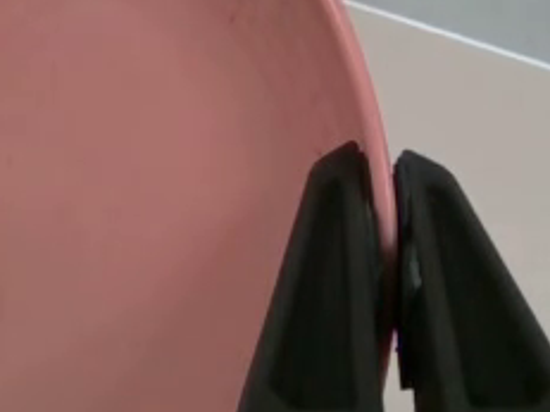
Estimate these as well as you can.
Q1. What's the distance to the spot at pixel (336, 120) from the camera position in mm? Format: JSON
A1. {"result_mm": 129}

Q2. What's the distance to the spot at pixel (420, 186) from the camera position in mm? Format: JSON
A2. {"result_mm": 110}

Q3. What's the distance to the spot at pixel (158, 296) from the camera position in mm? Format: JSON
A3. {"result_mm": 159}

